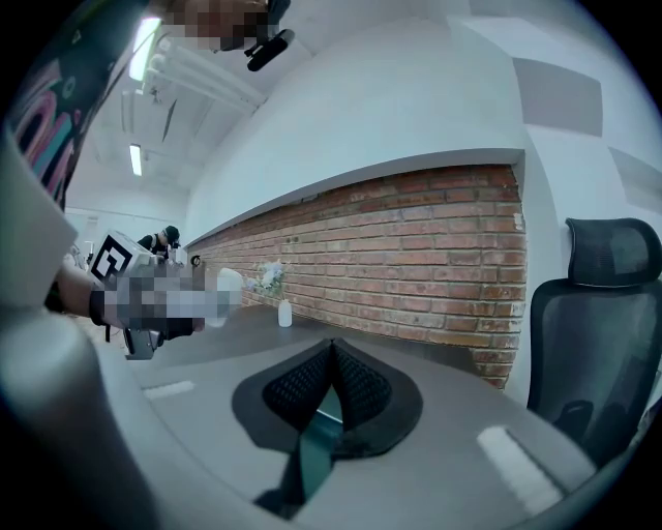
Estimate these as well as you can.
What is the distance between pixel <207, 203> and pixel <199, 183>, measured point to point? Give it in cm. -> approximately 117.8 centimetres
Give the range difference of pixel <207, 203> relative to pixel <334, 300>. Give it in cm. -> approximately 87.6 centimetres
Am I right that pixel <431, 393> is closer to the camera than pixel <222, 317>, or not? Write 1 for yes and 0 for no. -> 0
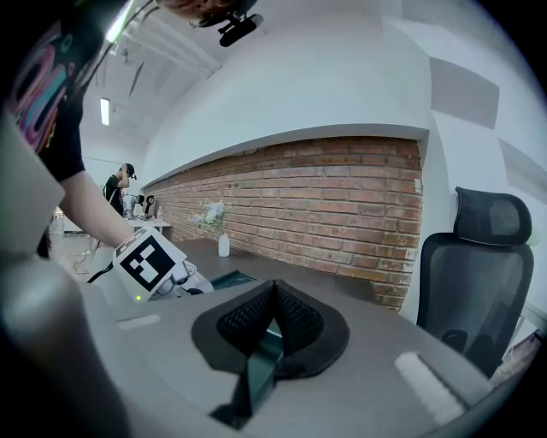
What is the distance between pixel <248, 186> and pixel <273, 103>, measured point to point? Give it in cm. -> approximately 52.3 centimetres
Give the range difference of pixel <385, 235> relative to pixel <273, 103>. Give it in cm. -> approximately -11.3 centimetres
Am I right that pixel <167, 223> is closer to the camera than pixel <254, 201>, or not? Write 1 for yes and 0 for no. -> 0
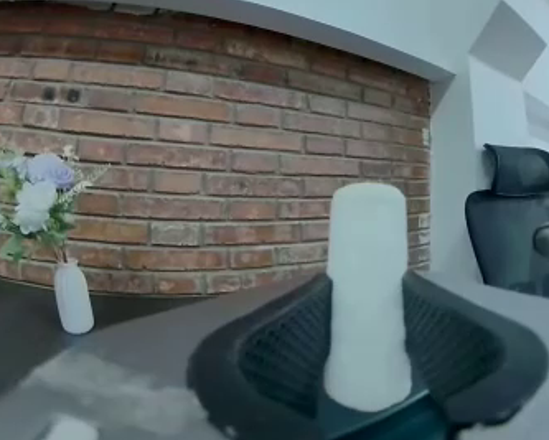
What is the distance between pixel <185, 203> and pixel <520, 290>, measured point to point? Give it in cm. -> approximately 88.5 centimetres
